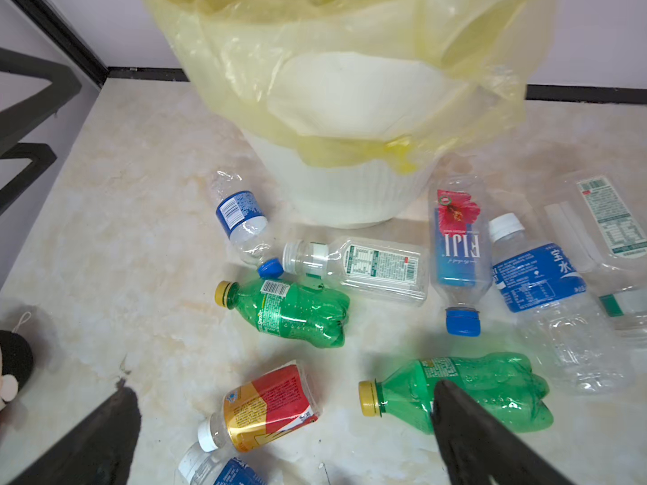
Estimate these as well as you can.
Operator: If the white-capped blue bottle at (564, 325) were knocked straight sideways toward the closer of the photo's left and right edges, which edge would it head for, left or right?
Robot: right
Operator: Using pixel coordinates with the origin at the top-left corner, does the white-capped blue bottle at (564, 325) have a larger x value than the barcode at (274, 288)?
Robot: yes
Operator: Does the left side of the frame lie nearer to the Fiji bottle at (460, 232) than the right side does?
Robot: no
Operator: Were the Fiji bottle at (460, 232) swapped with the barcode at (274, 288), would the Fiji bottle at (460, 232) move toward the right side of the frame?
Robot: no
